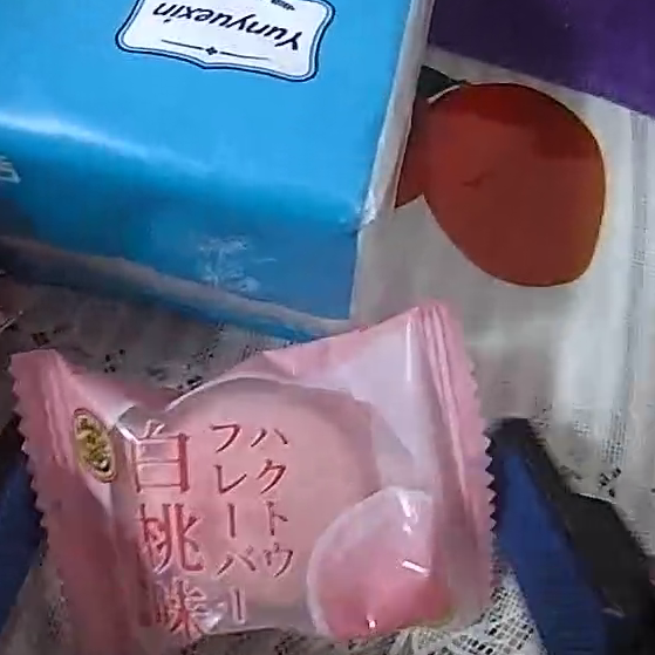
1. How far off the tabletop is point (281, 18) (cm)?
It's 5.7 cm up.
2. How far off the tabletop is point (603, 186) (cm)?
It's 0.0 cm up.
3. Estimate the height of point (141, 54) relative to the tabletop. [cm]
It's 5.7 cm up.
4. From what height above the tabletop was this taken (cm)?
It's 12.3 cm up.
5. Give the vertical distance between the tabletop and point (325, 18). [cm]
It's 5.7 cm up.
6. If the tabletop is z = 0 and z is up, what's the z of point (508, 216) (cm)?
Its height is 0.0 cm.
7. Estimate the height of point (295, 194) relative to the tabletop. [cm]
Its height is 5.3 cm.
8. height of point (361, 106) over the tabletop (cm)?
Its height is 5.5 cm.
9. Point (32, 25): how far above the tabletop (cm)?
It's 5.7 cm up.
